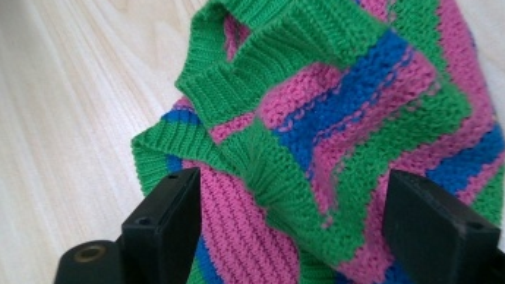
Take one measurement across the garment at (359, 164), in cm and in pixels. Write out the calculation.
Physical size ≈ 15.7 cm
Endpoints: (136, 164), (502, 164)
Size in pixels = 502 - 136 = 366 px
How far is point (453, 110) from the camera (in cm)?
9.8
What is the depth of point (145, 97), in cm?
17.2
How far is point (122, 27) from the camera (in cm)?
18.1
